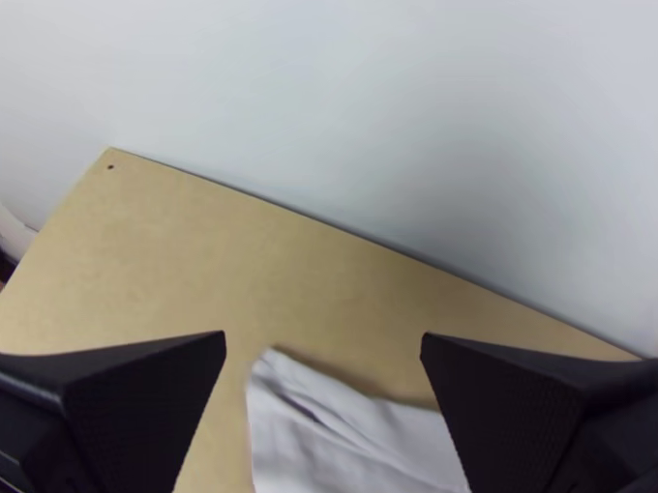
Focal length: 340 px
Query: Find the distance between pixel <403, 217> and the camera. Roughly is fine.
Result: 330 mm.
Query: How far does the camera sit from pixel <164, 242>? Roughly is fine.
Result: 268 mm.
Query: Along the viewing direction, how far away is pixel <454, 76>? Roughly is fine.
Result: 212 mm.
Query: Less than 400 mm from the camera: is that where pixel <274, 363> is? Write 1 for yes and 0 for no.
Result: 1
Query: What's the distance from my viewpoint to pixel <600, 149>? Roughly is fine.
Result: 215 mm.
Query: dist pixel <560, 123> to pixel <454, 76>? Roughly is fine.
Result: 101 mm.
